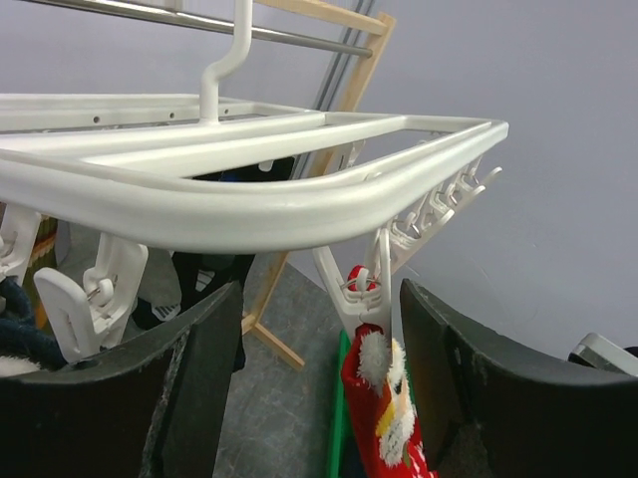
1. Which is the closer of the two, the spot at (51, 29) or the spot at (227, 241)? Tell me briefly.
The spot at (227, 241), I think.
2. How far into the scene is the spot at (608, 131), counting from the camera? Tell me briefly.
63.9 cm from the camera.
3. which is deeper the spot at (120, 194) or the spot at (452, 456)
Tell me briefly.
The spot at (120, 194), it's more distant.
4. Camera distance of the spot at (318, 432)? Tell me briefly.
The spot at (318, 432) sits about 67.5 cm away.
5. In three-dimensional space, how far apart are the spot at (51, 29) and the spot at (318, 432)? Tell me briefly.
Somewhere around 67.1 cm.
